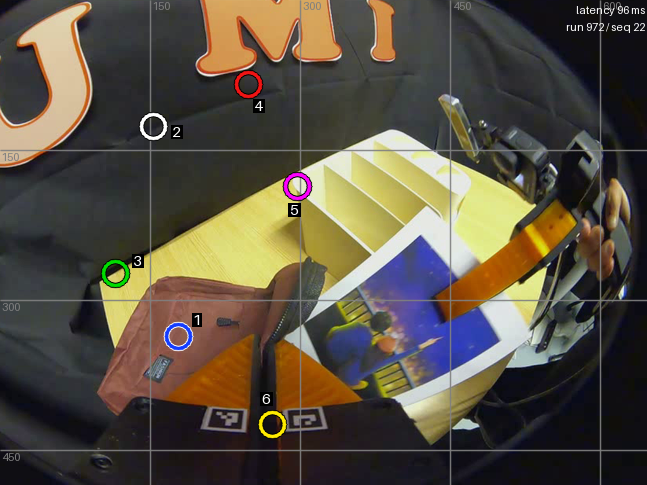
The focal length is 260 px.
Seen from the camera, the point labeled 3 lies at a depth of 47.6 cm.
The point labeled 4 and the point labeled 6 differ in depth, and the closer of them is the point labeled 6.
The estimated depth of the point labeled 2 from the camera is 31.3 cm.
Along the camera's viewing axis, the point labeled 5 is 42.1 cm out.
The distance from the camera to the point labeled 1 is 29.5 cm.
